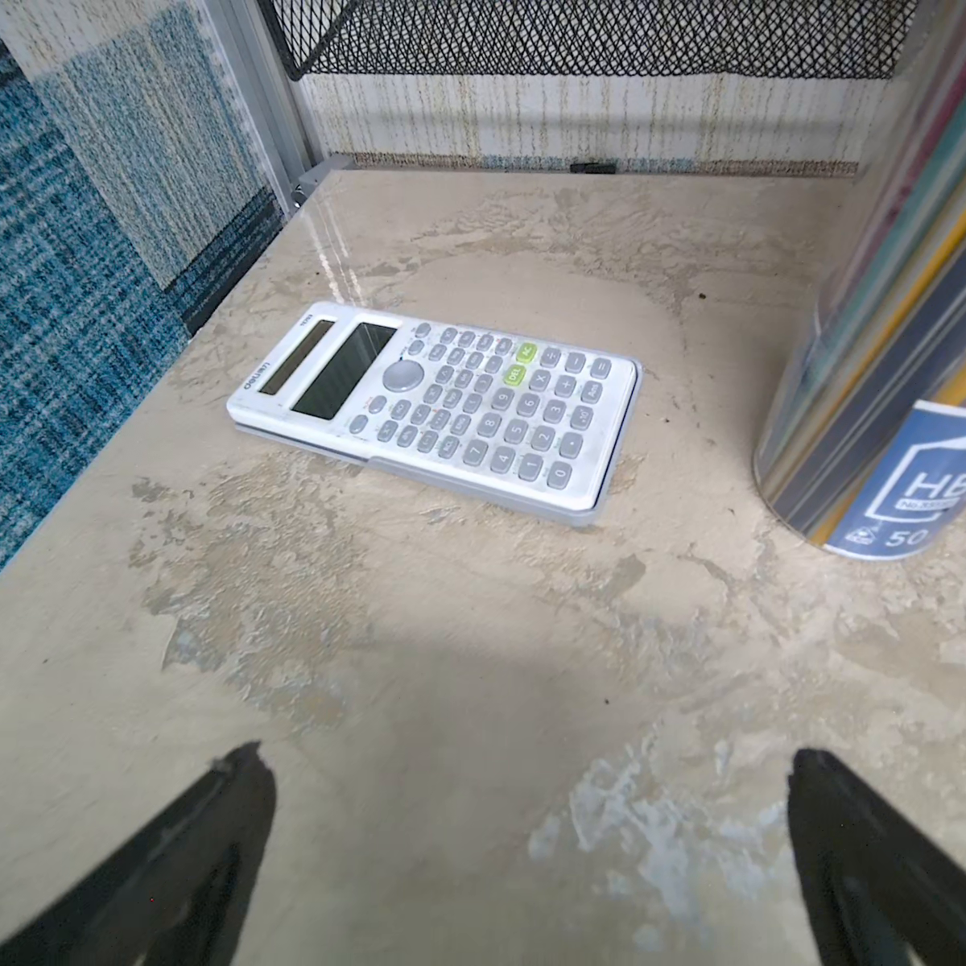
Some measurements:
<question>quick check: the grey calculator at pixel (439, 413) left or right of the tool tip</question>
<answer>Left</answer>
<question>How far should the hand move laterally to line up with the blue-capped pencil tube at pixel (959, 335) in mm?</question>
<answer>Right: 97 mm</answer>
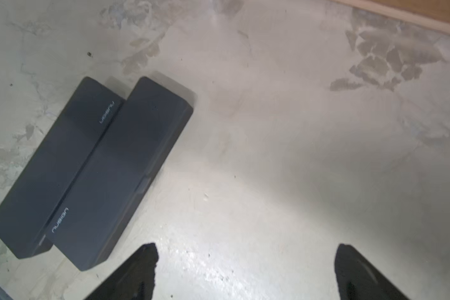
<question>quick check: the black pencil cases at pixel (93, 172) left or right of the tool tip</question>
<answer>Left</answer>
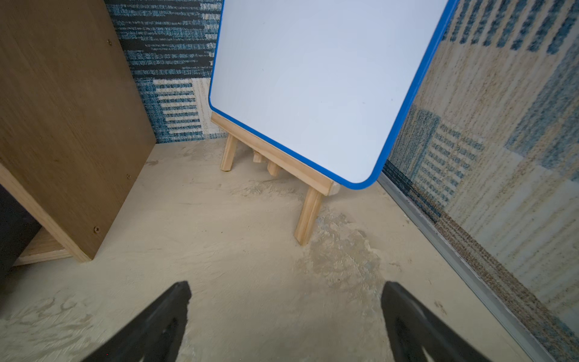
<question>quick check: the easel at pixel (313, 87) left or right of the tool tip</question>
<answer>Right</answer>
